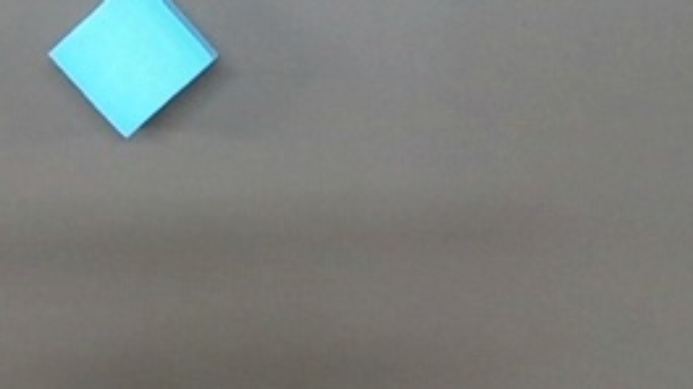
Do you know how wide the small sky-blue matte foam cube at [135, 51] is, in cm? 6.4cm.
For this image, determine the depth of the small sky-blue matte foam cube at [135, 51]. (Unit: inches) 20.4in.
